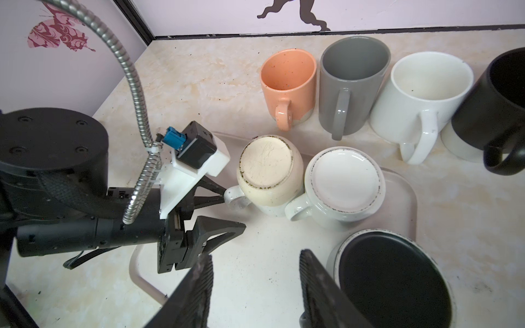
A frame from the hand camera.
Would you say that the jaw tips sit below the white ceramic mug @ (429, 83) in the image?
Yes

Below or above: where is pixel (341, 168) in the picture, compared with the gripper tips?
Above

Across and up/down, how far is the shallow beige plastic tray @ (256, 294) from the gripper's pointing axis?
Right 0.004 m / down 0.178 m

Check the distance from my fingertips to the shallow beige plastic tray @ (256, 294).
About 0.195 m

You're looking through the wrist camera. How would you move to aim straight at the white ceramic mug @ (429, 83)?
Right 0.246 m / up 0.057 m

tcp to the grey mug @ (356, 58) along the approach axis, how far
About 0.231 m

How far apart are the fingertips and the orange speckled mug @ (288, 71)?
About 0.313 m

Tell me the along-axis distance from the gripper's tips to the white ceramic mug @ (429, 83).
About 0.204 m

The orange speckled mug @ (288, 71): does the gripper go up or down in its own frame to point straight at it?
Up

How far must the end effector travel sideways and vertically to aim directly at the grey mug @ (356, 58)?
Right 0.150 m / up 0.086 m

